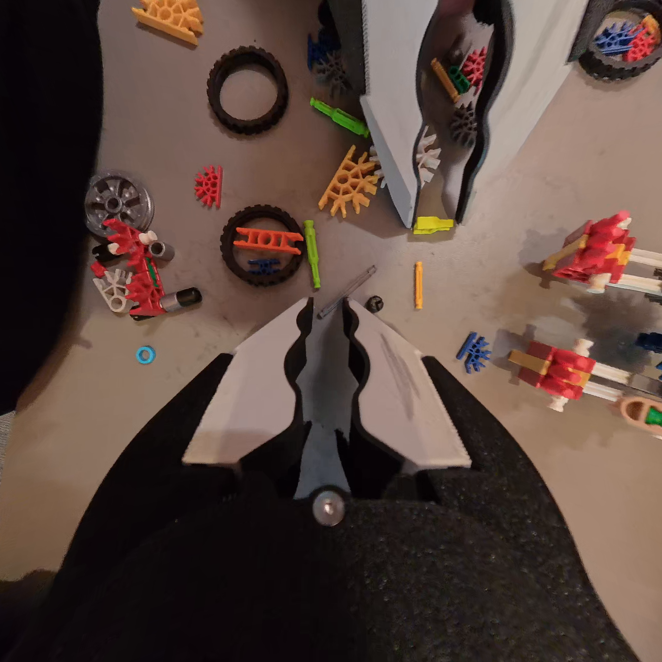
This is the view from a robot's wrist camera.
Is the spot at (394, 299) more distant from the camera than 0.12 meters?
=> Yes
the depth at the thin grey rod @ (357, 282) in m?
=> 0.156 meters
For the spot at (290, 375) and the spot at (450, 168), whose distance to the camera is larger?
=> The spot at (450, 168)
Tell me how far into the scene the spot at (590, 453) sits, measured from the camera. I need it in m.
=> 0.152 meters
